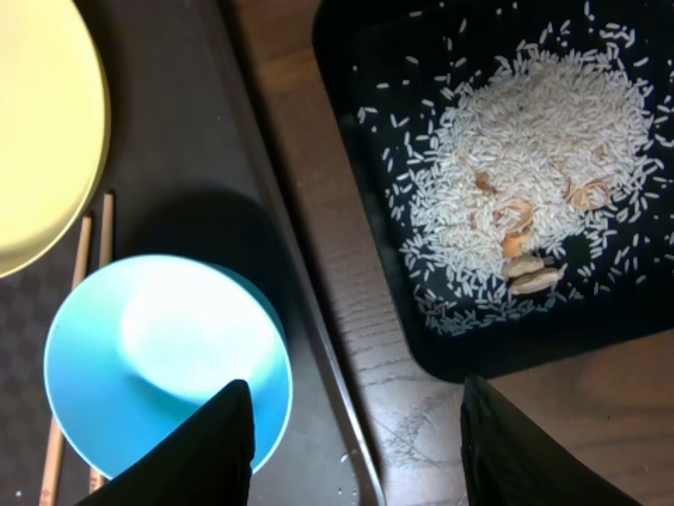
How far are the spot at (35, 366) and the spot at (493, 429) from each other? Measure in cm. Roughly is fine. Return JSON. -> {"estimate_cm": 29}
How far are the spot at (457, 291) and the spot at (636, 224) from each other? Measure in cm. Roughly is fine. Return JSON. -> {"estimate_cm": 10}
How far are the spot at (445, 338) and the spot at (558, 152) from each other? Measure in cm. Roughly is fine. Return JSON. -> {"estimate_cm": 11}
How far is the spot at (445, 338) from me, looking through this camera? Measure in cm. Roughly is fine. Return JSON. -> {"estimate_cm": 25}
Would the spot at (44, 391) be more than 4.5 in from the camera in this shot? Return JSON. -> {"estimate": true}
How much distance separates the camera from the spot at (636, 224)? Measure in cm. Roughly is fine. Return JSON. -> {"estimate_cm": 23}
